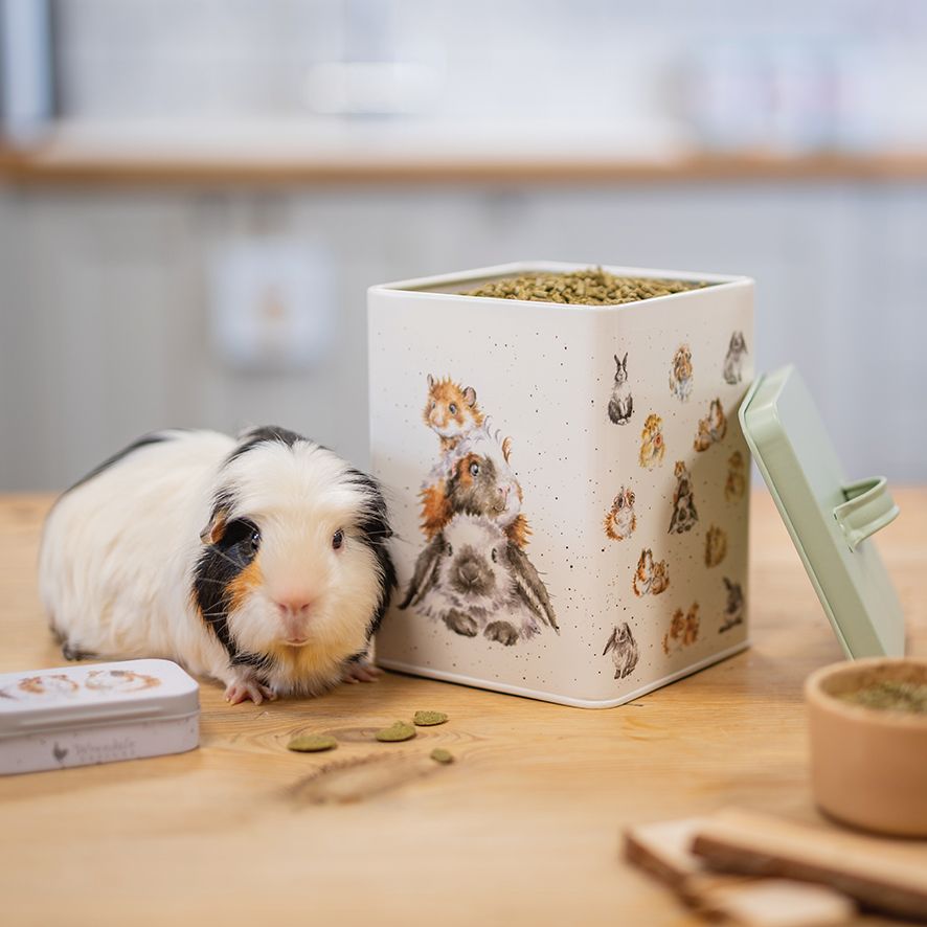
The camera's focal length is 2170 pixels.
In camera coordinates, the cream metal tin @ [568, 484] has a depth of 39.1 inches.
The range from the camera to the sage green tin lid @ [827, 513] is 38.9 inches.
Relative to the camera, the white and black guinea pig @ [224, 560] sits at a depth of 39.1 inches.
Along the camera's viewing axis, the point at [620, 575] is 39.6 inches out.
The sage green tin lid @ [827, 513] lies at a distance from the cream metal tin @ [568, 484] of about 4.6 inches.
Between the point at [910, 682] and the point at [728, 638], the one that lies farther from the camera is the point at [728, 638].
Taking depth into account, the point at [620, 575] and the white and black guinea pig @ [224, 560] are 7.2 inches apart.
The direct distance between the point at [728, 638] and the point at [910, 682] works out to 7.7 inches.
